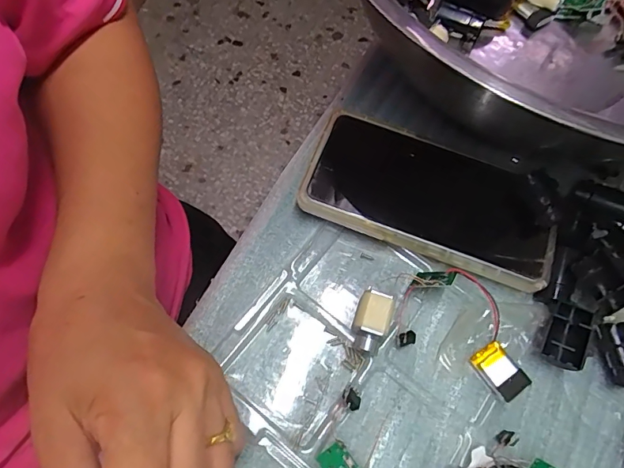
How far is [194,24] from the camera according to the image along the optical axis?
1.358 metres

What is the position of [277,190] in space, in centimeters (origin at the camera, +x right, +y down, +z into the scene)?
(-2.3, -3.0, 30.4)

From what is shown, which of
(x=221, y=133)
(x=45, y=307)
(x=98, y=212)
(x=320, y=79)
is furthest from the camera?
(x=320, y=79)

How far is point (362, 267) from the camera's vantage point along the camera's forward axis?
0.940 ft

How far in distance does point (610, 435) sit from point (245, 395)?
0.212 metres

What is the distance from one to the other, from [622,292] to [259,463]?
0.236 meters

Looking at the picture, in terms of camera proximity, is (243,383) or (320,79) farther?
(320,79)

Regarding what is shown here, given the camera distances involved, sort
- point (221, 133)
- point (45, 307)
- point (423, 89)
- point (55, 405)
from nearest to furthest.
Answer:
point (55, 405)
point (45, 307)
point (423, 89)
point (221, 133)

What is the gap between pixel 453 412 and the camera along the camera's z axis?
255mm

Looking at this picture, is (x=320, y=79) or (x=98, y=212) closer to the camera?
(x=98, y=212)

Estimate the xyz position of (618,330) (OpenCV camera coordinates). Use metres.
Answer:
(0.192, 0.060, 0.275)

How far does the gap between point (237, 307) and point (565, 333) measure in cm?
19.9

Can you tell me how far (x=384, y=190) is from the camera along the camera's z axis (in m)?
0.327

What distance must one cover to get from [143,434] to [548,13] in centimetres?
41.0

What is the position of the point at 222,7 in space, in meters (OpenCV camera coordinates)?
(-0.283, -0.718, 1.396)

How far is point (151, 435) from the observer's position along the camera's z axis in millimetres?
163

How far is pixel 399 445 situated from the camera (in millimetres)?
246

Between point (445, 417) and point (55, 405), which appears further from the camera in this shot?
point (445, 417)

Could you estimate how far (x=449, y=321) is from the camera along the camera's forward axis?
0.906 feet

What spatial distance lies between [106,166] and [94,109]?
4.3 centimetres

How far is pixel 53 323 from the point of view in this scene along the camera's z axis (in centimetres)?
18.8

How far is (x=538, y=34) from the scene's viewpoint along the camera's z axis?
0.363m
